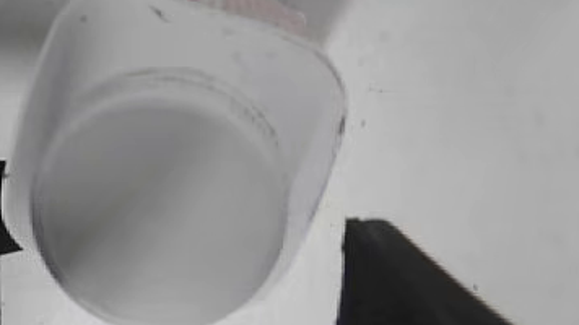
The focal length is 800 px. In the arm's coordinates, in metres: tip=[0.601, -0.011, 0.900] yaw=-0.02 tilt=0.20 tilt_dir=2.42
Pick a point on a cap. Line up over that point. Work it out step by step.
Cap: at (156, 210)
Spot straight below the gripper: (170, 280)
Gap right in the image ≈ -0.002 m
Gap up in the image ≈ 0.011 m
Image right, in the arm's axes = (cos(yaw), sin(yaw)) = (cos(-0.02), sin(-0.02)) = (1.000, -0.020)
Image up, in the arm's axes = (-sin(yaw), cos(yaw)) = (0.020, 1.000)
Move = gap right × image right + gap up × image up = -0.002 × (1.000, -0.020) + 0.011 × (0.020, 1.000) = (-0.002, 0.011) m
Target = tip + move = (0.601, -0.011) + (-0.002, 0.011) = (0.599, 0.000) m
Length of the move = √((-0.002)² + 0.011²) = 0.011 m
Already lined up (within 0.02 m)? 0.011 < 0.02, so yes
